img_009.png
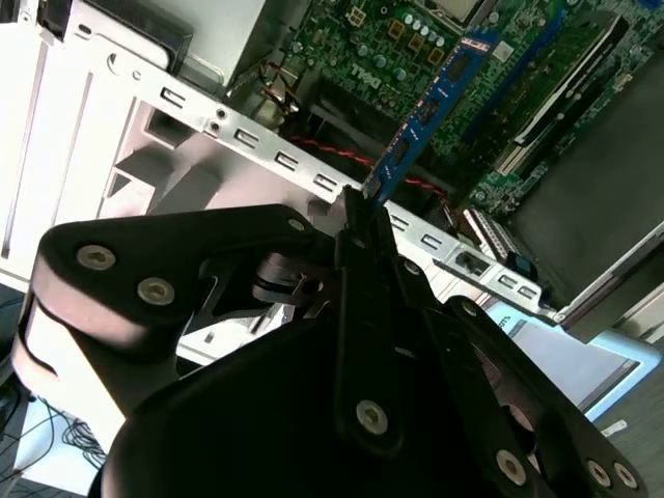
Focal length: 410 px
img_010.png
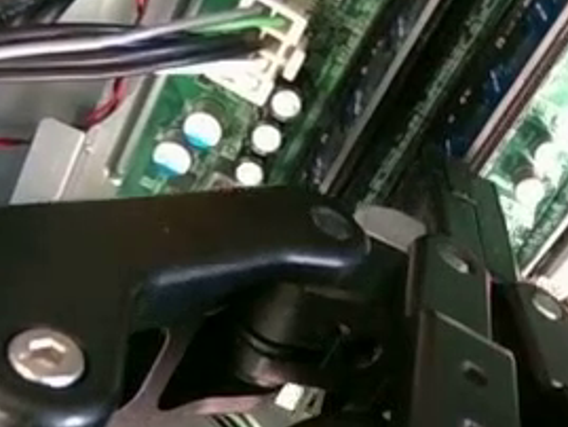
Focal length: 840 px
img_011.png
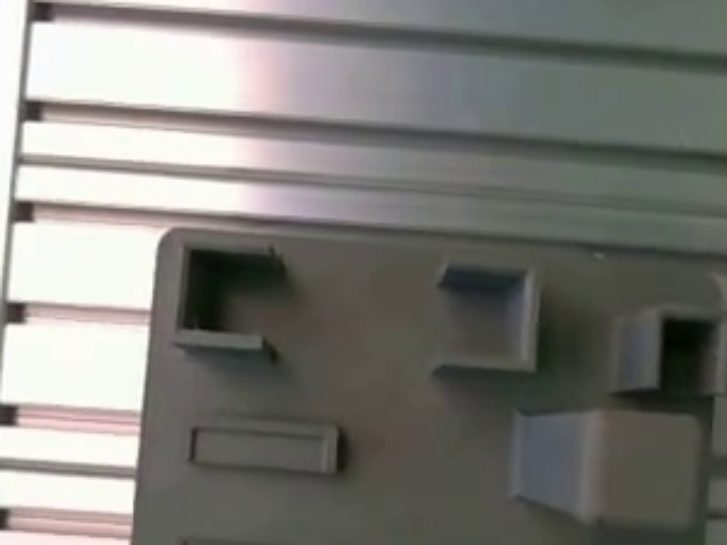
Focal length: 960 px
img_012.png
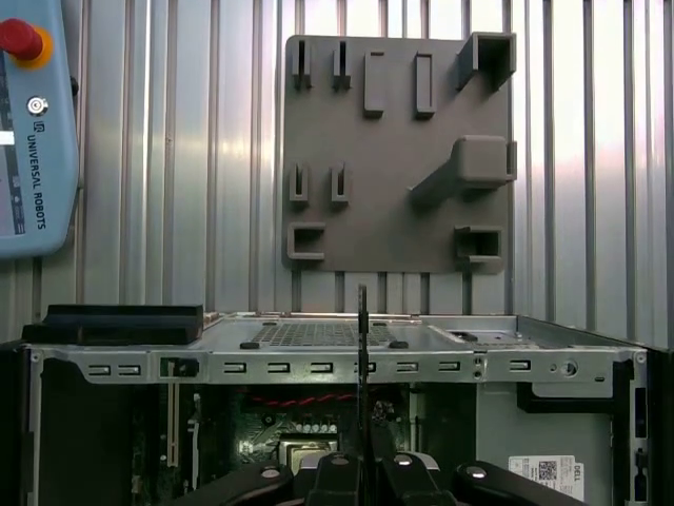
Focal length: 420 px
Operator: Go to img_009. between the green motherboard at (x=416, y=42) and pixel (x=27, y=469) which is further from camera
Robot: pixel (x=27, y=469)
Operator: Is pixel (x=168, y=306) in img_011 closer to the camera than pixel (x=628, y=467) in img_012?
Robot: no
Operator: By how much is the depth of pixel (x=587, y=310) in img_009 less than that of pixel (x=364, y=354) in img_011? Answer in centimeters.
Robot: 12.0 cm
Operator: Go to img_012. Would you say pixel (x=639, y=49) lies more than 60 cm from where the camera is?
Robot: no
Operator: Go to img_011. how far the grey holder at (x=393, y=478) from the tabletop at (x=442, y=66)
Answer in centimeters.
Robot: approx. 16.2 cm
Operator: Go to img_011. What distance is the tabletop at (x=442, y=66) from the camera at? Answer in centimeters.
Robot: approx. 39.0 cm
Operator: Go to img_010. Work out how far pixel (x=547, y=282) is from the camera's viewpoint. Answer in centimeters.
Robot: approx. 18.8 cm
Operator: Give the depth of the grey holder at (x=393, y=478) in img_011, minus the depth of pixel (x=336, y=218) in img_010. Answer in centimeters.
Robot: 23.5 cm
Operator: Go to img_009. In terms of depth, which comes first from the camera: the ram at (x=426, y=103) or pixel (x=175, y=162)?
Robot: the ram at (x=426, y=103)
